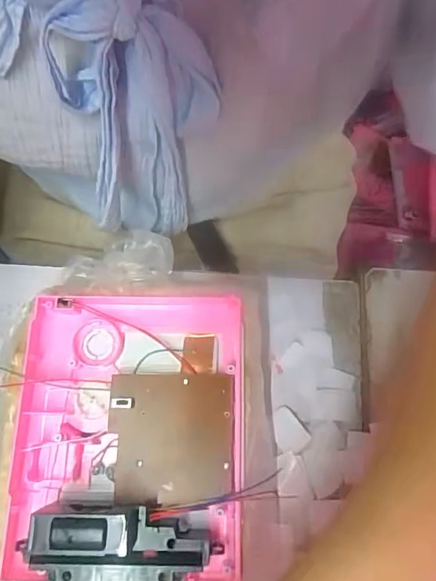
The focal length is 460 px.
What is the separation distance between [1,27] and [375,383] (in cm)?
29.2

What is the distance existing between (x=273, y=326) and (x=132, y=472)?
136 millimetres

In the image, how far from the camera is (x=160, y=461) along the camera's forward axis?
10.51 inches

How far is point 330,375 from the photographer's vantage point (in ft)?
1.040

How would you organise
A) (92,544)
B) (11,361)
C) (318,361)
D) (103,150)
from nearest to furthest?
(92,544)
(103,150)
(11,361)
(318,361)

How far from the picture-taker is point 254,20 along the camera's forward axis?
0.191 meters

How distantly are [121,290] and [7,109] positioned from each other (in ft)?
0.410

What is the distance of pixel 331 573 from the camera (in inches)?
6.49

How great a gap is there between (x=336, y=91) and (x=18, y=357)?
0.248m

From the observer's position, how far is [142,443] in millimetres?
270

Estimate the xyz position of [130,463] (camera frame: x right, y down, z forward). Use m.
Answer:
(-0.051, 0.101, 0.267)

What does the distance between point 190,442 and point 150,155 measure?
17.6 cm

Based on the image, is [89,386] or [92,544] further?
[89,386]

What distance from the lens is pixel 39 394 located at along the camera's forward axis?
0.285 m

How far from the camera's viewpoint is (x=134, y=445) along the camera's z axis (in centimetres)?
27.0

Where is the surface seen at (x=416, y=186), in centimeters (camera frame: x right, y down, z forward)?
(30.7, -16.2, 70.5)

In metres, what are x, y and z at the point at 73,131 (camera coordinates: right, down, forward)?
(-0.084, -0.093, 0.266)

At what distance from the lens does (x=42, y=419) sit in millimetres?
281

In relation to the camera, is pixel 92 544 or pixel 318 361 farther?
pixel 318 361

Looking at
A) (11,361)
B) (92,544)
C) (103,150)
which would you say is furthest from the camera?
(11,361)

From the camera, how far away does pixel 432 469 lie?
6.85 inches

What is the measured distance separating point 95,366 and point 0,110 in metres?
0.161

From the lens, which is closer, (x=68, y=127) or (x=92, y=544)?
(x=92, y=544)
